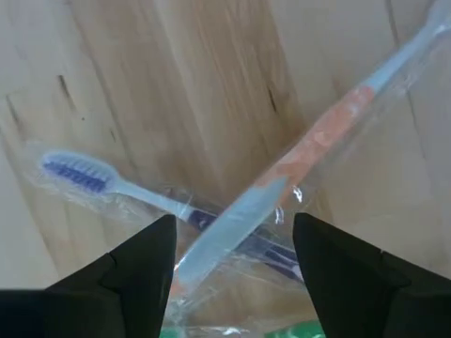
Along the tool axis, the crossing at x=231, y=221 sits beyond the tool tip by 1.2 cm.
